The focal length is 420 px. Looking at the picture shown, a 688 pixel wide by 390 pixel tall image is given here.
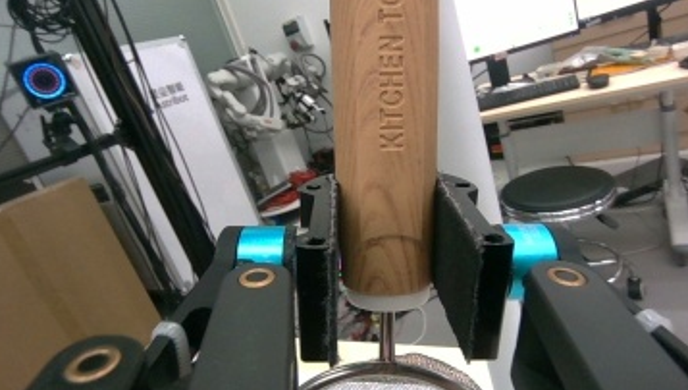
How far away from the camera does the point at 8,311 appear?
1551 mm

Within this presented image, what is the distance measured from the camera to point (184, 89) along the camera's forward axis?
2.17 meters

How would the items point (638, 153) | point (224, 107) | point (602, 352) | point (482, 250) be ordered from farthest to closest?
point (224, 107), point (638, 153), point (482, 250), point (602, 352)

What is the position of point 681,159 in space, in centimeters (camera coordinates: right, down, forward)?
(143.3, -15.2, 177.7)

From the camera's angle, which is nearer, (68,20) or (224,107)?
(68,20)

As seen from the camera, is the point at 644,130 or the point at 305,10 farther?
the point at 305,10

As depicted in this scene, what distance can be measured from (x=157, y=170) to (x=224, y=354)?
144.1 centimetres

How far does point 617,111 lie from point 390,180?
1.85 metres

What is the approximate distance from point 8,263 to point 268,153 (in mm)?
1640

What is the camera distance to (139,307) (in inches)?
76.84

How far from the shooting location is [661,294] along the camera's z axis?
4.083 ft

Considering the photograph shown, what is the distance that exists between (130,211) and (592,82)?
1.49m

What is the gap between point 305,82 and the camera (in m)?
2.94

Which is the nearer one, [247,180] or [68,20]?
[68,20]

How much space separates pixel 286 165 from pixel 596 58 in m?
1.98

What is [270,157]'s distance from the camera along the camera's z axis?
9.614ft

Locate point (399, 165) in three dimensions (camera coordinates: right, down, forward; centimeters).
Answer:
(1.3, -0.7, 9.5)

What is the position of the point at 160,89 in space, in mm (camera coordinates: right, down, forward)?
(-900, -517, 2045)

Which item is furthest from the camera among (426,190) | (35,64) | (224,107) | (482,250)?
(224,107)

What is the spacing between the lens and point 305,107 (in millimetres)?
2894

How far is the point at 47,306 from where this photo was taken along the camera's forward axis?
165.1cm

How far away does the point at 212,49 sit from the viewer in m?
3.16

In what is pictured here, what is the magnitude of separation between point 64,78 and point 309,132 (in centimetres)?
215.6
